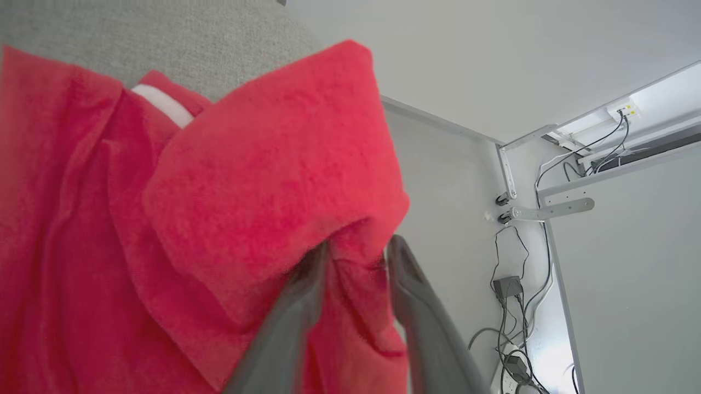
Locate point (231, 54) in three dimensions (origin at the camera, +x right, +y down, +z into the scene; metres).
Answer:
(-0.110, -0.133, 0.249)

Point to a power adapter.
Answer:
[506,285]

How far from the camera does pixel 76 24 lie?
174mm

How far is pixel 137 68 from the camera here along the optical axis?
18.9 centimetres

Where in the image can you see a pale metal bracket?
[547,209]

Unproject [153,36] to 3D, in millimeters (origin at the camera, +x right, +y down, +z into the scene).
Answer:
(-155, -127, 206)

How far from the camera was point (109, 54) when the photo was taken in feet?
0.59

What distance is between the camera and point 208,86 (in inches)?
8.64

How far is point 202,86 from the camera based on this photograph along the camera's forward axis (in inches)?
8.48

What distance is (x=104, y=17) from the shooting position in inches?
7.41

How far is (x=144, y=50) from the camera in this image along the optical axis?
197 millimetres

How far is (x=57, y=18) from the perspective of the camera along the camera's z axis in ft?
0.55
